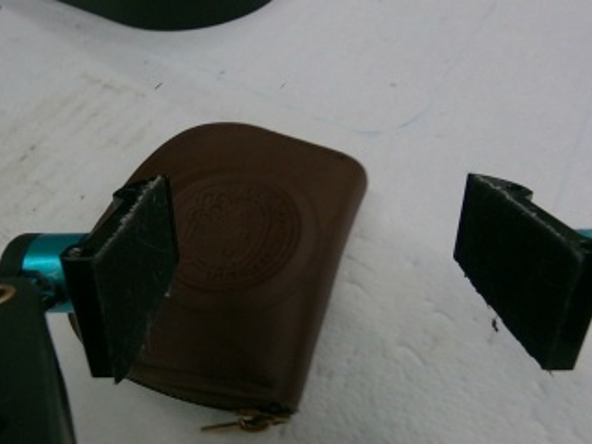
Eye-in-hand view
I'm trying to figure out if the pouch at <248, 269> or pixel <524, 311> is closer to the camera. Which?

Pixel <524, 311>

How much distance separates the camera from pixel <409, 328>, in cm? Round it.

Approximately 15 cm

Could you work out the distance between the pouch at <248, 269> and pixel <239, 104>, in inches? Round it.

Approximately 5 in

